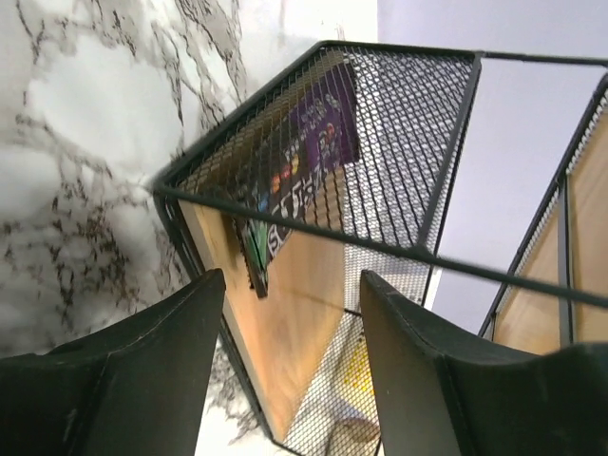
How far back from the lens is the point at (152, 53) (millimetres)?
I'd say 121 mm.
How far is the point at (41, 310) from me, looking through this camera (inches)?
About 4.3 in.
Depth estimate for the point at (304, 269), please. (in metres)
Looks like 0.265 m.
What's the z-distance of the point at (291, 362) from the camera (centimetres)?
Looks like 29.3 cm.
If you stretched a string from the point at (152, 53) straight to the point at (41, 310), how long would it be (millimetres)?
87 mm or so.
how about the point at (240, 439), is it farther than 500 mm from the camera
no
